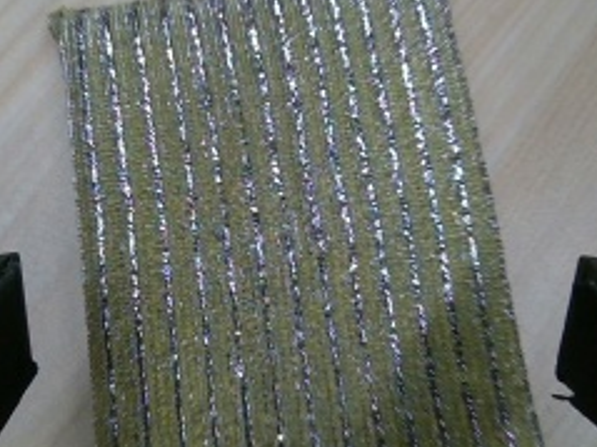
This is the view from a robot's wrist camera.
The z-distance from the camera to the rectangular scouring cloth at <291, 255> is 12.2 cm.
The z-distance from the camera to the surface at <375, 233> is 12.6 cm.
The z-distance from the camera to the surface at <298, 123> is 13.0 cm.
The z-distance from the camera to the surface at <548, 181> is 13.7 cm.
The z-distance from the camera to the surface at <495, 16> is 14.5 cm.
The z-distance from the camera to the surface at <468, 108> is 13.6 cm.
